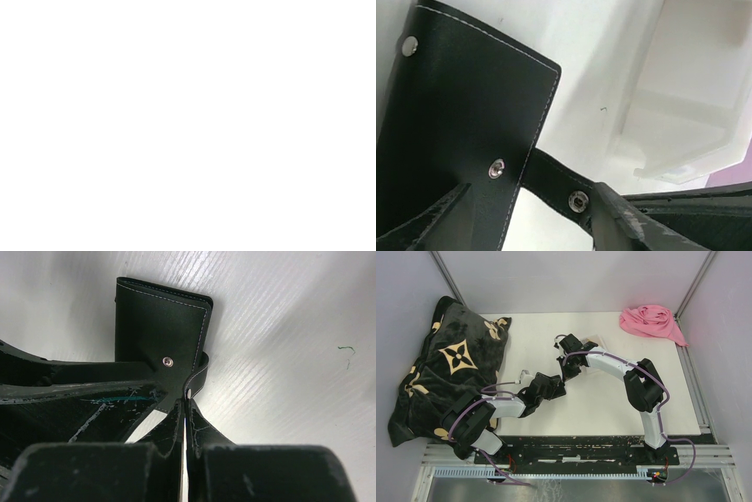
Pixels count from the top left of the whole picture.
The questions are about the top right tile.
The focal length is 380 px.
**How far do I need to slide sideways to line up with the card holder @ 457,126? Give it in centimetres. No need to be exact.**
Around 3 cm to the left.

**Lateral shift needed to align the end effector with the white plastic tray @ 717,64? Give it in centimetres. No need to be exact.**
13 cm to the right or so.

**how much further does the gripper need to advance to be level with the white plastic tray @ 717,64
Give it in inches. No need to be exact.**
The white plastic tray @ 717,64: 5 in.

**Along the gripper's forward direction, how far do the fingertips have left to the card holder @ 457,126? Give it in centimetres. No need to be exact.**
About 1 cm, forward only.

